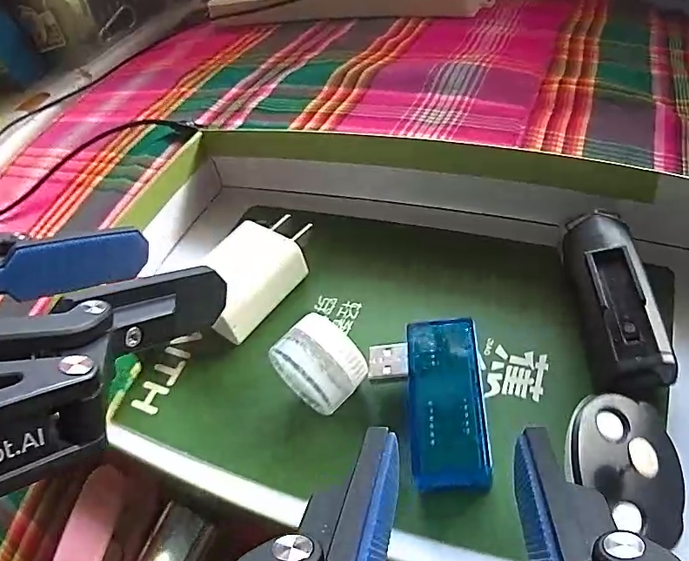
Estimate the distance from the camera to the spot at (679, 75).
275 mm
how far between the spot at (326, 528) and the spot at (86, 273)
126 mm
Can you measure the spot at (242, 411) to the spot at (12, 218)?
257 mm
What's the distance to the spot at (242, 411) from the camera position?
176 mm
